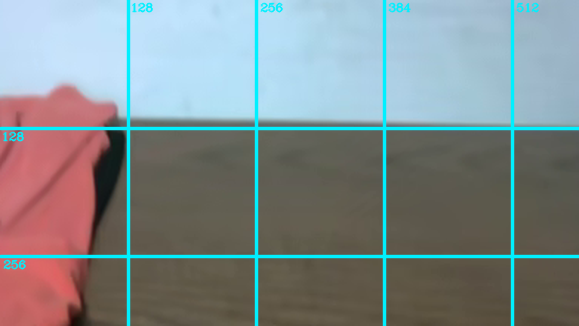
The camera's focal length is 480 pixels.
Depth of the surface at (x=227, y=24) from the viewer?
0.561 m.
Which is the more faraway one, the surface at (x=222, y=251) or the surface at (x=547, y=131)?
The surface at (x=547, y=131).
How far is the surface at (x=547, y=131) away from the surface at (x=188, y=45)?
0.466 m.
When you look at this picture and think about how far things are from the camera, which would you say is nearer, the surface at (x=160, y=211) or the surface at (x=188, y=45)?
The surface at (x=160, y=211).
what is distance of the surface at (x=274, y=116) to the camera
0.619 m.
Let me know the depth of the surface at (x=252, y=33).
0.568 m.
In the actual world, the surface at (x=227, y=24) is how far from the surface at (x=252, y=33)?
0.031 m.
